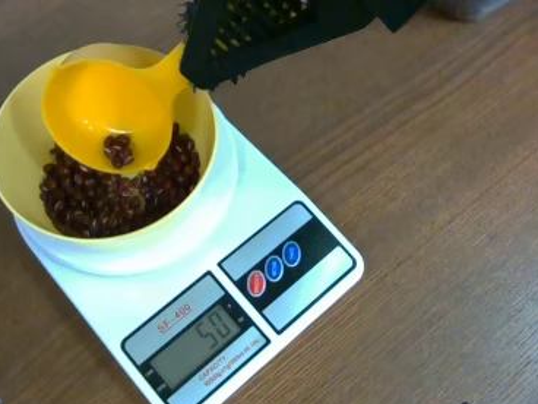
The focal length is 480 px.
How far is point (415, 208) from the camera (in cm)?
32.3
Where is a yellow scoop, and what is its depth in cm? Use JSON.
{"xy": [108, 97], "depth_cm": 24.0}
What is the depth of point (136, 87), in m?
0.23
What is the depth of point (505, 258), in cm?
31.0
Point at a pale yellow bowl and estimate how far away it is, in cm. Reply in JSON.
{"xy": [21, 141], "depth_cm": 26.5}
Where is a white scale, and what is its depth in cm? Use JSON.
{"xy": [193, 319], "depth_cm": 27.7}
